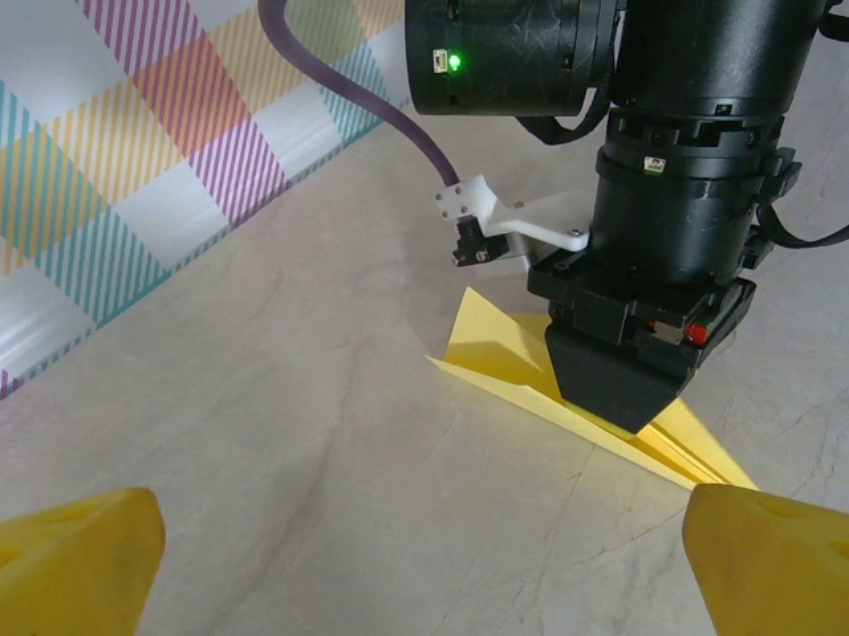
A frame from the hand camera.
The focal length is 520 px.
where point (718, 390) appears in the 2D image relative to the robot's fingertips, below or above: above
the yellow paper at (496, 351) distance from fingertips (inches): 9.1
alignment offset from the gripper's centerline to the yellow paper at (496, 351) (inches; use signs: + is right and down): (1.9, 3.4)
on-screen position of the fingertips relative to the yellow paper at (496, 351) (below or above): below
